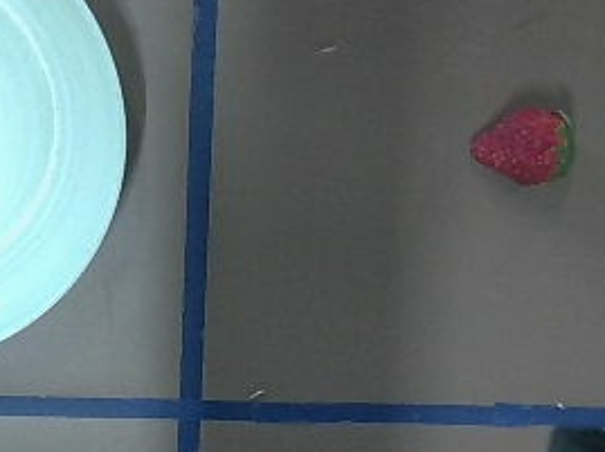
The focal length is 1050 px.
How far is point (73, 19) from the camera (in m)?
0.410
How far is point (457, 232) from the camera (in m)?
0.450
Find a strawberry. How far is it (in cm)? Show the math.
Location: (527, 145)
Endpoints: (471, 147), (574, 147)
Span in pixels = 574 - 471 = 103 px
True span: about 3.9 cm
Distance = focal length * true span / span in pixels = 1050 * 3.9 / 103 = 39.8 cm
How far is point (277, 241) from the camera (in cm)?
45.1
